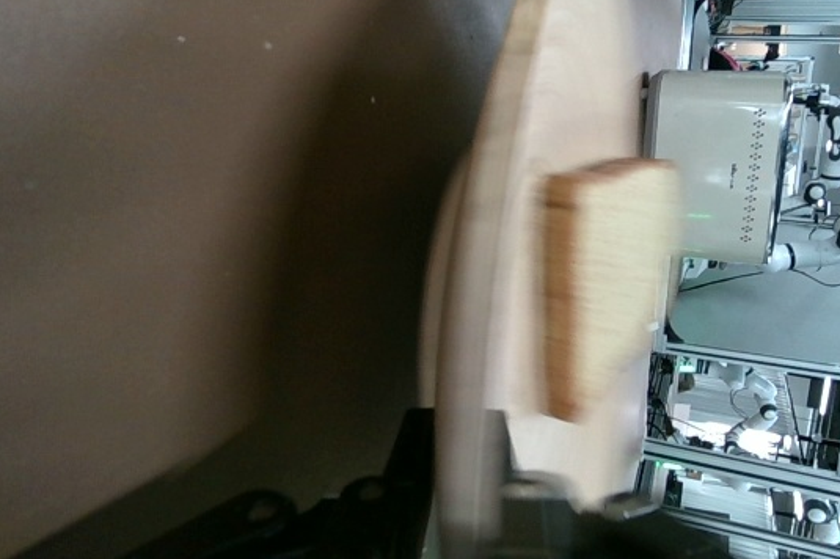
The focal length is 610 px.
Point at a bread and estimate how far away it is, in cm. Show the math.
Location: (609, 280)
Edge pixels: (609, 160), (609, 388)
Span in pixels = 388 - 160 = 228 px
True span ≈ 8.1 cm
Distance from the camera = focal length × true span / span in pixels = 610 × 8.1 / 228 = 21.7 cm
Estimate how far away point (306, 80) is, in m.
0.152
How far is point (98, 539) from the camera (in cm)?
10.8
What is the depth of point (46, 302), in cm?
9.6
